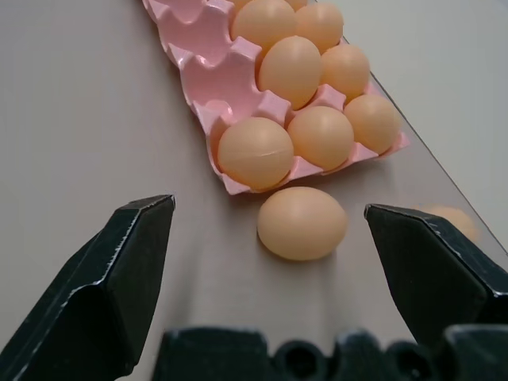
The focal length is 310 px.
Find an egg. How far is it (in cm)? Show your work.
Position in the image: (302, 222)
Edge pixels: (257, 224), (347, 224)
Size in the image = 347 − 257 = 90 px
Actual size ≈ 4.7 cm
Depth = focal length × actual size ÷ size in the image = 310 × 4.7 ÷ 90 = 16.2 cm
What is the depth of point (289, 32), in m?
0.213
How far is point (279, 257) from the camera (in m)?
0.168
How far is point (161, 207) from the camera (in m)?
0.088
